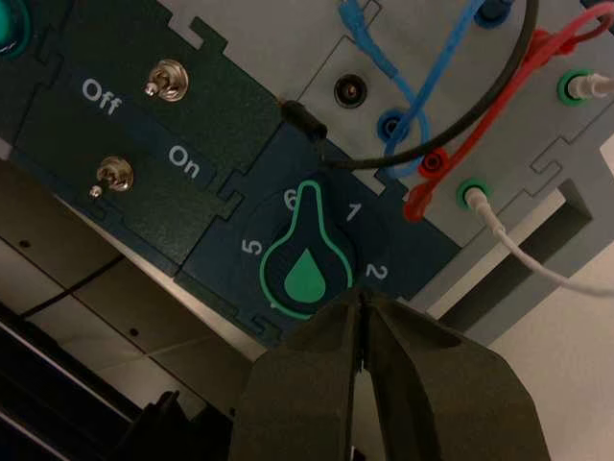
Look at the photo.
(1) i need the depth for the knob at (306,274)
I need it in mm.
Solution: Approximately 179 mm.
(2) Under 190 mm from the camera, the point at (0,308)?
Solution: No.
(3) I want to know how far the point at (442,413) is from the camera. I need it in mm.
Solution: Approximately 68 mm.
